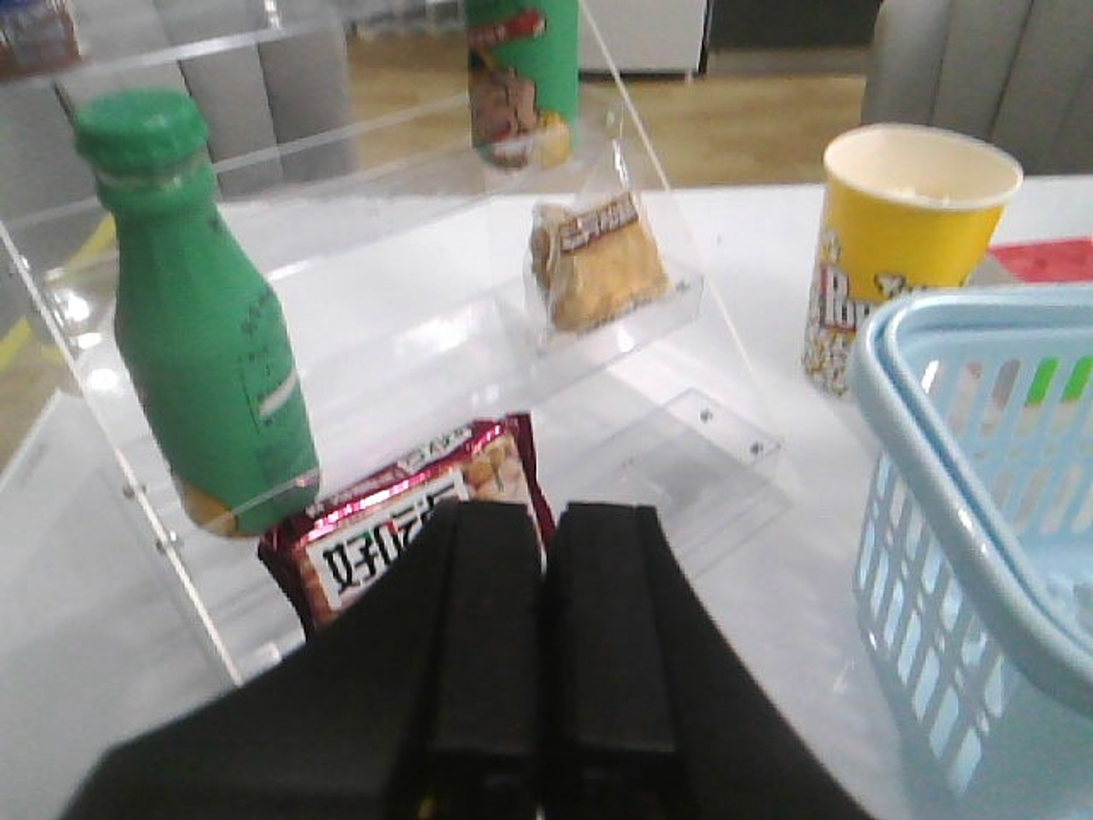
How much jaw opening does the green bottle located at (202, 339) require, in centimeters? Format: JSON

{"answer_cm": 6.1}

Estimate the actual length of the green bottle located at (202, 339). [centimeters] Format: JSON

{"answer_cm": 19.1}

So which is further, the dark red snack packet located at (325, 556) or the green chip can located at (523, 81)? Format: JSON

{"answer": "green chip can"}

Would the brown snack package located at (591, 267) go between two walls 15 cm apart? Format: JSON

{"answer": true}

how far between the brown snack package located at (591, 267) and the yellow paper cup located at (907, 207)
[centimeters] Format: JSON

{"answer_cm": 19.5}

